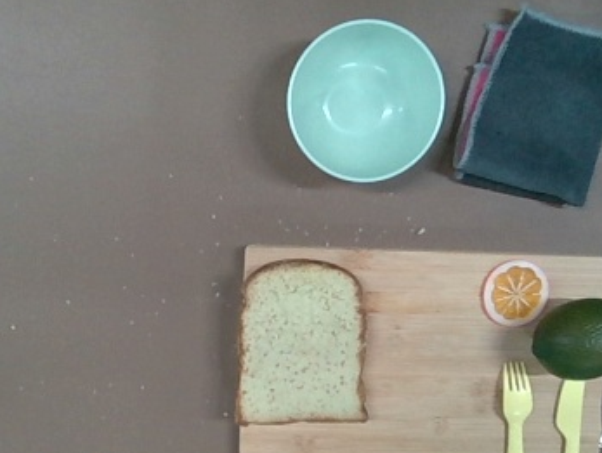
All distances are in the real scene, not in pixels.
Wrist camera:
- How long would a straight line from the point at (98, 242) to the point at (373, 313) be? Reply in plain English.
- Straight line: 245 millimetres.
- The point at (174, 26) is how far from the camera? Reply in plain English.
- Roughly 556 millimetres.
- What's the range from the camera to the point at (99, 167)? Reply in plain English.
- 562 millimetres.
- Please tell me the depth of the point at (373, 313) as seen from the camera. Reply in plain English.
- The camera is 582 millimetres from the point at (373, 313).
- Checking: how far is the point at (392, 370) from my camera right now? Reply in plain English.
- 588 millimetres, roughly.
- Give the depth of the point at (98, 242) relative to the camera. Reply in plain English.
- The camera is 569 millimetres from the point at (98, 242).
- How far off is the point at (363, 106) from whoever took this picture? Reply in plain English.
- 562 millimetres or so.
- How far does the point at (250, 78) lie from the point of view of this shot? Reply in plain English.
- It's 566 millimetres away.
